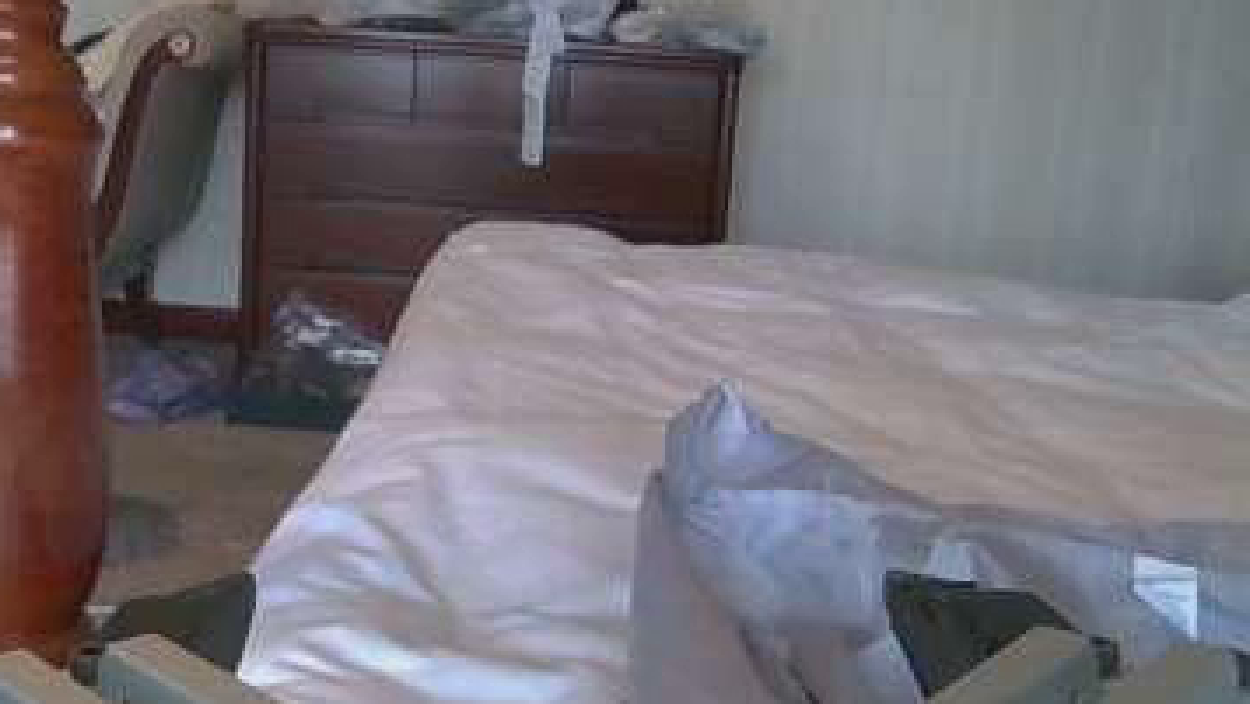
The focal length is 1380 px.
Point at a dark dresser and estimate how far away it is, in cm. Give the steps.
Position in the image: (379, 134)
Edge pixels: (247, 181), (727, 191)
Span in the image = sqrt((727 - 247)^2 + (191 - 181)^2) = 480 px
Actual span ≈ 115.2 cm
Depth = focal length * actual span / span in the image = 1380 * 115.2 / 480 = 331.2 cm
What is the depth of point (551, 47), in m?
3.209
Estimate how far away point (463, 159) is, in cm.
330.0
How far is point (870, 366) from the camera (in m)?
1.195
